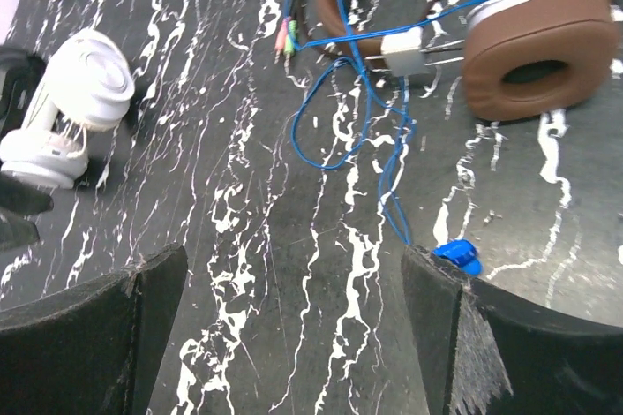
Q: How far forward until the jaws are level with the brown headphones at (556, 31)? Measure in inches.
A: 3.7 in.
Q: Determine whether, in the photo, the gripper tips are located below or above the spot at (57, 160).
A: Below.
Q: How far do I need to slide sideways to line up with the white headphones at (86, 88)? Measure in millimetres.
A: Left by 211 mm.
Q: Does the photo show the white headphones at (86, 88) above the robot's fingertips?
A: Yes.
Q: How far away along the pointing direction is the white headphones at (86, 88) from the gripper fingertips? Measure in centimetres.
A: 25.0 cm.
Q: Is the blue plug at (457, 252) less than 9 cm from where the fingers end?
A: No.
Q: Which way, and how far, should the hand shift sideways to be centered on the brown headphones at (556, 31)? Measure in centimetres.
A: Right by 12.5 cm.
